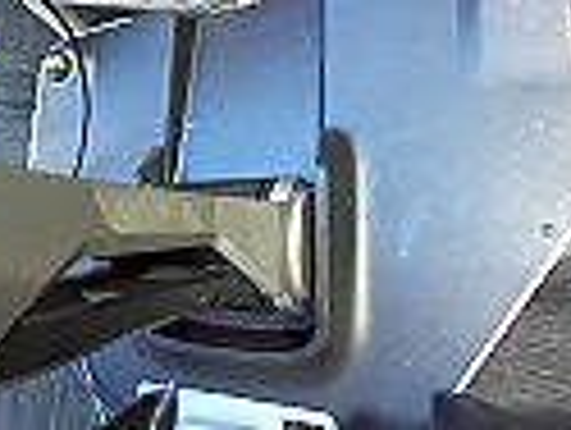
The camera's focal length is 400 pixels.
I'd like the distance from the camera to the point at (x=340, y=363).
About 15 in.

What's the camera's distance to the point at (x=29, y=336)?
About 5 in.

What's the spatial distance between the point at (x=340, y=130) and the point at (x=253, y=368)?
About 10 in.

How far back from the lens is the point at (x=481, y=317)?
About 14 in.

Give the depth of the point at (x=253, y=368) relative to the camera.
About 16 in.

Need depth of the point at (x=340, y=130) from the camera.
About 16 in.

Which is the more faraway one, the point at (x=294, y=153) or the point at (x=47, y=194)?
The point at (x=294, y=153).

